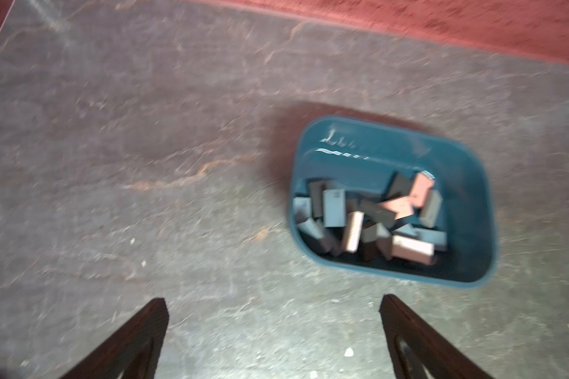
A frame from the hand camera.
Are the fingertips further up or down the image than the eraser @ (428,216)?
down
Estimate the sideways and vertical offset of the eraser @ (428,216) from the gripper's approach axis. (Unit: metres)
right by 0.212 m, down by 0.084 m
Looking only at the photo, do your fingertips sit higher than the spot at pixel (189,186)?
no
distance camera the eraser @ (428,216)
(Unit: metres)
approx. 0.298 m
